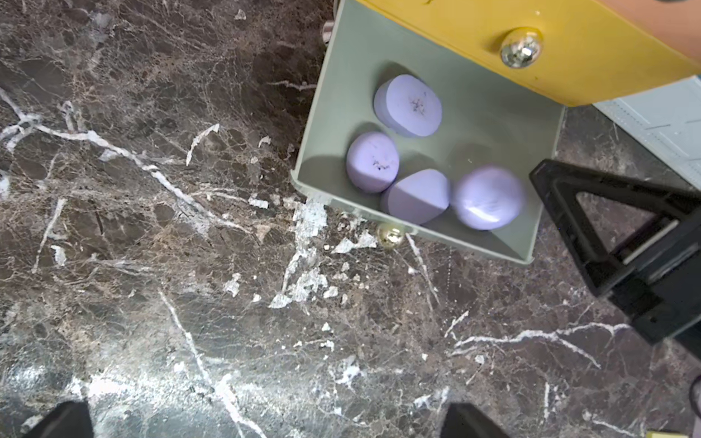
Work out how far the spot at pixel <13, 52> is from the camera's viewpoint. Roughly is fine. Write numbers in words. twenty-two centimetres
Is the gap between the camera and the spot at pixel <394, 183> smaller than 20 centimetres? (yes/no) no
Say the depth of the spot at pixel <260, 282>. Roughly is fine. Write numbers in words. thirty-two centimetres
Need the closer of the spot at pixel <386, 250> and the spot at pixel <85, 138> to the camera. the spot at pixel <85, 138>
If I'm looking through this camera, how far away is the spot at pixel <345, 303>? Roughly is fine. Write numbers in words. thirty-six centimetres
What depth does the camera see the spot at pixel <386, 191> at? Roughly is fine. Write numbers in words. thirty-four centimetres
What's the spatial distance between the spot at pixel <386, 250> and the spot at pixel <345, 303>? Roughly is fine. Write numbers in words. six centimetres
